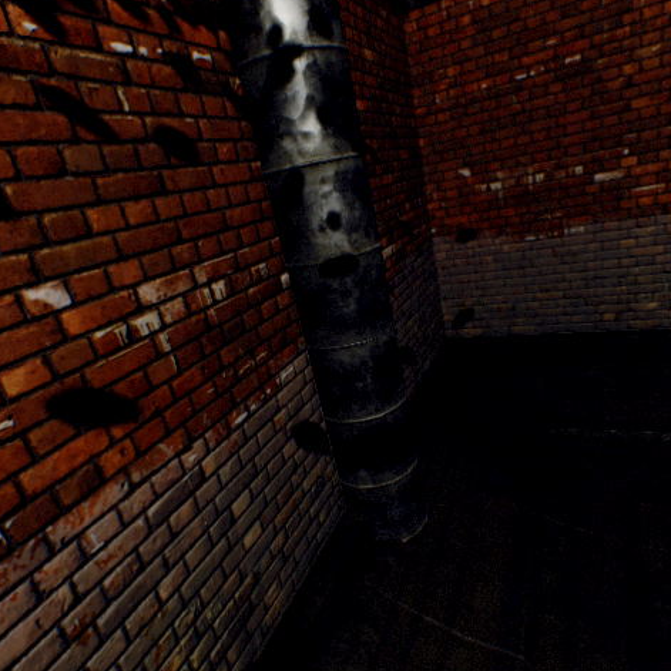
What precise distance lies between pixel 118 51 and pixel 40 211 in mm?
729

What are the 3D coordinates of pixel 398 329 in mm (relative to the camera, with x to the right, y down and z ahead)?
(599, -44, 4262)

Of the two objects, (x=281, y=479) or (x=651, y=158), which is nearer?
(x=281, y=479)

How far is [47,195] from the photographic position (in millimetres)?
1497

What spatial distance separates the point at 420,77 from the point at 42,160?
14.6ft

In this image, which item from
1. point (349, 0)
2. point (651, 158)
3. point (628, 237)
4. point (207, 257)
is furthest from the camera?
point (628, 237)

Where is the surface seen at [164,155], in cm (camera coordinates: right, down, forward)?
(-69, -73, 192)

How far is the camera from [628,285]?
15.6 ft

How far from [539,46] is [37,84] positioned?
453cm

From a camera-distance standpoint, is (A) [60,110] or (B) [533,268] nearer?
(A) [60,110]

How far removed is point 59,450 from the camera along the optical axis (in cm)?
147

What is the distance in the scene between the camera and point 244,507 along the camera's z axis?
2227mm

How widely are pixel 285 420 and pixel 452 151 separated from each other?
384 cm

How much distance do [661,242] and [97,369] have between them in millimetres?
5128

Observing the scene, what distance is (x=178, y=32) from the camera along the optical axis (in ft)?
6.67

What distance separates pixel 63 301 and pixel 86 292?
0.09 m

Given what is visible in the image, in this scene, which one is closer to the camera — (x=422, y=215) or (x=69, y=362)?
(x=69, y=362)

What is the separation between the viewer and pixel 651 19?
398cm

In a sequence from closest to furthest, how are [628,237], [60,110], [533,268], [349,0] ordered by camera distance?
1. [60,110]
2. [349,0]
3. [628,237]
4. [533,268]

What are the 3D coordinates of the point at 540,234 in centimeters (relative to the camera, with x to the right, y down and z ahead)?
(226, -110, 495)

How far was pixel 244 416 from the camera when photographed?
2.27 m

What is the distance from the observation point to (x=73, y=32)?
1612mm

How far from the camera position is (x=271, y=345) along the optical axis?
8.18ft
